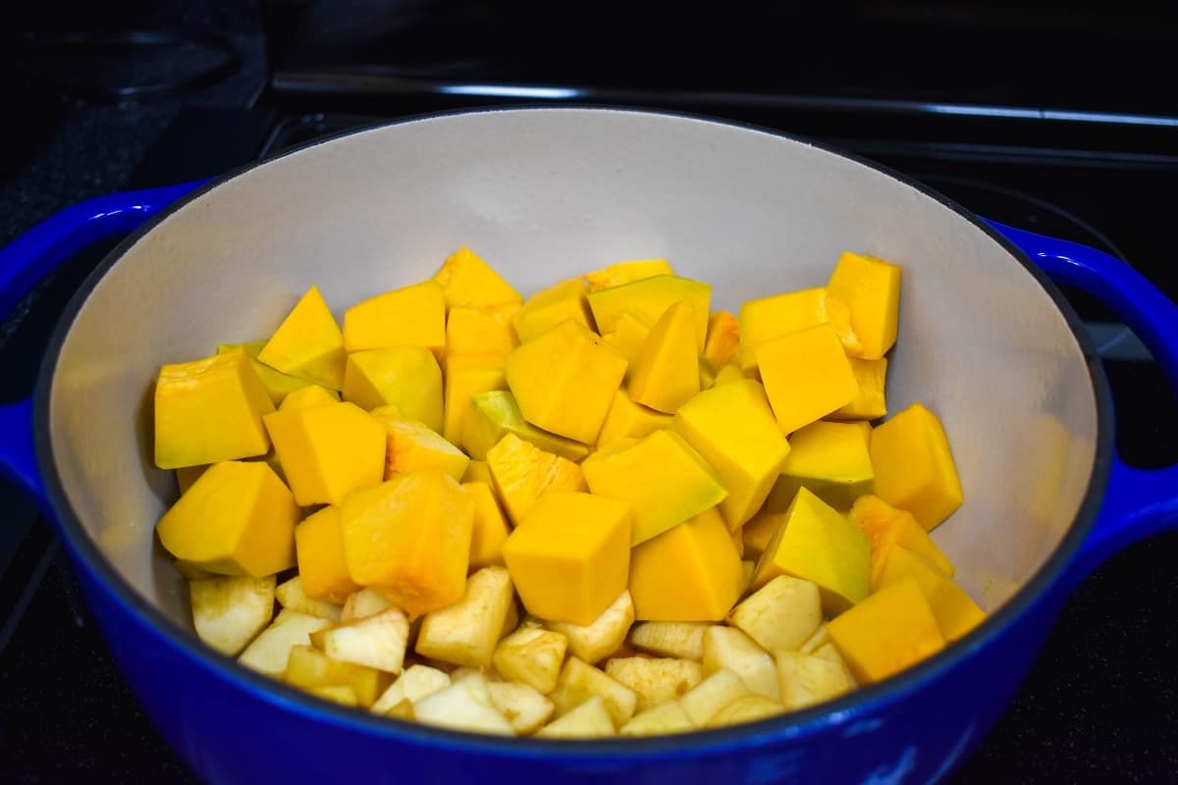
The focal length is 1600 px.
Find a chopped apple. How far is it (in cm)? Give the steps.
Location: (334, 674)
Edges: (287, 661), (383, 689)
Size in the image = sqrt((383 - 287)^2 + (689 - 661)^2) = 100 px
Actual size: about 2.6 cm
Distance from the camera = focal length * actual size / size in the image = 1600 * 2.6 / 100 = 41.6 cm
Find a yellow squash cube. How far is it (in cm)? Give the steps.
Location: (736, 444)
Edges: (719, 388), (755, 513)
Size in the image = sqrt((755 - 719)^2 + (513 - 388)^2) = 130 px
Actual size: about 3.8 cm
Distance from the camera = focal length * actual size / size in the image = 1600 * 3.8 / 130 = 46.8 cm
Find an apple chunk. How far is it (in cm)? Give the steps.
Location: (779, 613)
Edges: (732, 625), (820, 601)
Size in the image = sqrt((820 - 732)^2 + (625 - 601)^2) = 91 px
Actual size: about 2.5 cm
Distance from the camera = focal length * actual size / size in the image = 1600 * 2.5 / 91 = 44.0 cm
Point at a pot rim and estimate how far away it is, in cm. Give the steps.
Location: (577, 748)
Edges: (58, 517), (1080, 542)
Size in the image = sqrt((1080 - 58)^2 + (542 - 517)^2) = 1022 px
Actual size: about 22.0 cm
Distance from the camera = focal length * actual size / size in the image = 1600 * 22.0 / 1022 = 34.4 cm
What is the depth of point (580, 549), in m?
0.419
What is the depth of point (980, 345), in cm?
47.9
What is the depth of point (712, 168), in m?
0.528
